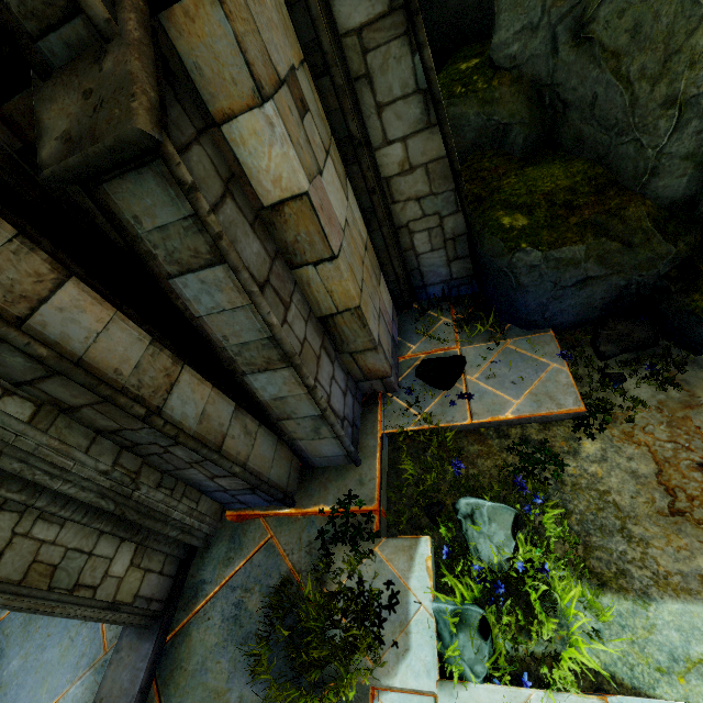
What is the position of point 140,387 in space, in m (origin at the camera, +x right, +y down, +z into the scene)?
(-1.66, 0.28, 2.77)

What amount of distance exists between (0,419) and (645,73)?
6150 mm

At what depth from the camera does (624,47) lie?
3453mm

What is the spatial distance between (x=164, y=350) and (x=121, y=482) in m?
1.31

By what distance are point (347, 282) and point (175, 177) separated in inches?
67.1

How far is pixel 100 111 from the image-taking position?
1.90 meters

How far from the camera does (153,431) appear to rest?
9.60 ft

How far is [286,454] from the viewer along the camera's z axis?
4215 millimetres

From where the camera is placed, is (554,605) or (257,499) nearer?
(554,605)

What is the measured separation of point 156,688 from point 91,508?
189cm

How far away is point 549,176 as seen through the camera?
4309mm

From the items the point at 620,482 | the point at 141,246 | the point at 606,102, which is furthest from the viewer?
the point at 606,102

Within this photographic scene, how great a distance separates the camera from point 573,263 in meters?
3.96

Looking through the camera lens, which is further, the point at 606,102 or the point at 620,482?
the point at 606,102

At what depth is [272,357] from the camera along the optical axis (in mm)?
3104

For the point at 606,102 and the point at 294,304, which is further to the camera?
the point at 606,102

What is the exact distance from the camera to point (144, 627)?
3562 millimetres

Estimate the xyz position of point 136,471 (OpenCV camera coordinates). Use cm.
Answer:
(-205, 115, 335)

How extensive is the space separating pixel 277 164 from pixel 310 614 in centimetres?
384

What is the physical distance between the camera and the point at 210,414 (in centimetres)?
333

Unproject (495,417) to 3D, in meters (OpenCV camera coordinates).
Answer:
(1.64, 0.75, 3.98)

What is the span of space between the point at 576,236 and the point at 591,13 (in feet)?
7.36

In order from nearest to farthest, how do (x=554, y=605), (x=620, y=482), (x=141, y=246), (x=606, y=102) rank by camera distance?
(x=141, y=246), (x=554, y=605), (x=620, y=482), (x=606, y=102)
